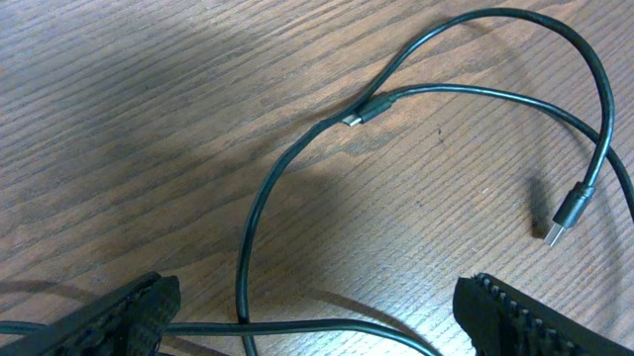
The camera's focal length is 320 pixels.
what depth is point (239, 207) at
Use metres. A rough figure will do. Its depth is about 0.16 m.
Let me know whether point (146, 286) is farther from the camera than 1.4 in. Yep
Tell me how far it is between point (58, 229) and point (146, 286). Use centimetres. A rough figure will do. Best guess: 11 cm.
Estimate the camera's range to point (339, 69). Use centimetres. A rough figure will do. 19 cm, roughly.
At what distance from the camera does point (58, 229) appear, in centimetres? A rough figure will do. Point (58, 229) sits about 15 cm away.
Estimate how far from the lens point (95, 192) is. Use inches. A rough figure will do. I'd estimate 6 in.
